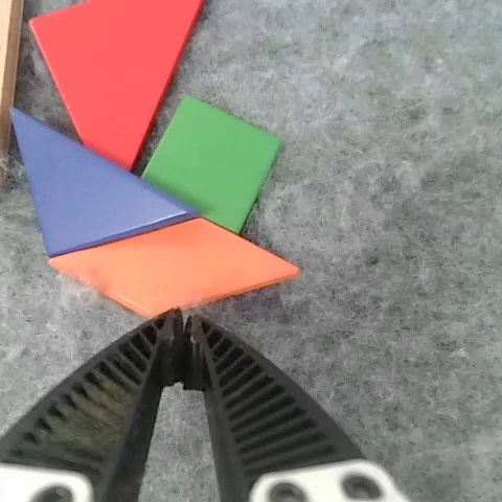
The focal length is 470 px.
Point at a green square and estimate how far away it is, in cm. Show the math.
Position in the image: (212, 159)
Edge pixels: (162, 138), (259, 187)
Size in the image = sqrt((259 - 162)^2 + (187 - 138)^2) = 109 px
Physical size: about 3.5 cm
Depth = focal length * physical size / size in the image = 470 * 3.5 / 109 = 15.1 cm
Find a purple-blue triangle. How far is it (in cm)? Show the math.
Position in the image: (91, 203)
Edge pixels: (51, 255), (106, 159)
Size in the image = sqrt((106 - 51)^2 + (255 - 159)^2) = 111 px
Physical size: about 3.3 cm
Depth = focal length * physical size / size in the image = 470 * 3.3 / 111 = 14.0 cm
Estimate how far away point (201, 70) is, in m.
0.16
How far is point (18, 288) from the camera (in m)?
0.14
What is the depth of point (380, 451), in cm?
14.1
